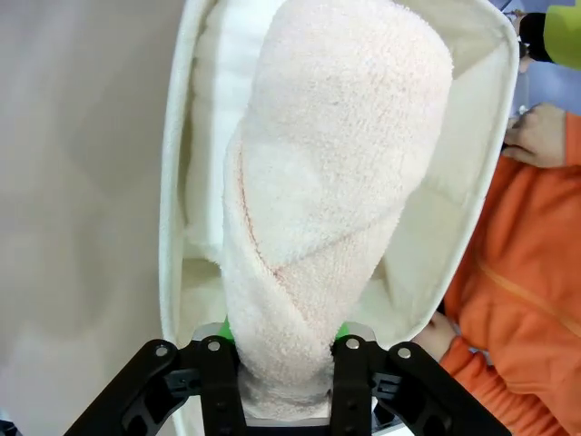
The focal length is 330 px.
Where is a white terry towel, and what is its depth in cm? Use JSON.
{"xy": [331, 145], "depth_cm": 9.2}
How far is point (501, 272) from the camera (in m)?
0.421
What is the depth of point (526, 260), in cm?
38.8
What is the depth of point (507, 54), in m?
0.183
